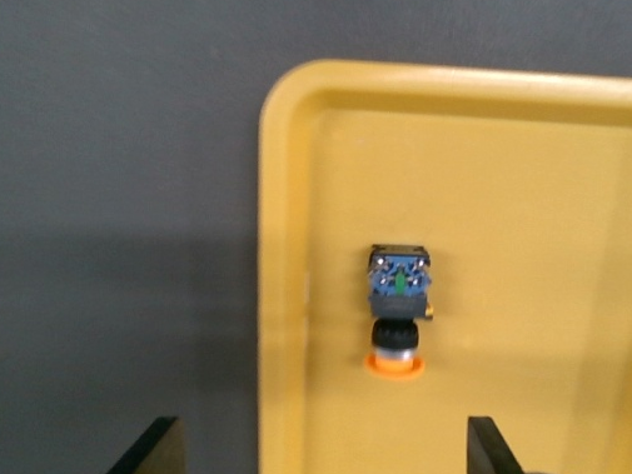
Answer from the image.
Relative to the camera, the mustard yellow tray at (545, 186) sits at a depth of 28.7 centimetres.
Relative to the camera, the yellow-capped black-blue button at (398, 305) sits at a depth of 27.7 centimetres.
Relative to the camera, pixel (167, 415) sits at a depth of 34.8 centimetres.
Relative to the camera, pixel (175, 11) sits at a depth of 28.8 centimetres.
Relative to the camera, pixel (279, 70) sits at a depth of 29.0 centimetres.
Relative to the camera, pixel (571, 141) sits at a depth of 28.0 centimetres.
